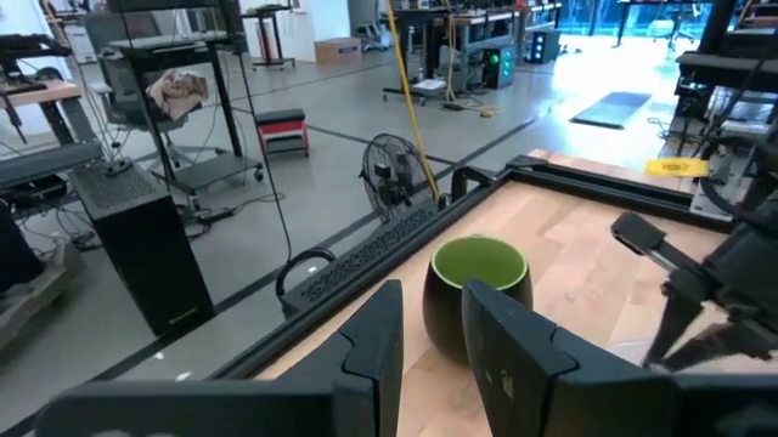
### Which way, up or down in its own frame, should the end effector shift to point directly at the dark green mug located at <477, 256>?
Shift down.

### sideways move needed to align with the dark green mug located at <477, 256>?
From here, 7.2 centimetres right.

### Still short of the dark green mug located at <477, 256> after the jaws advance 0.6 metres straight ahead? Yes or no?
no

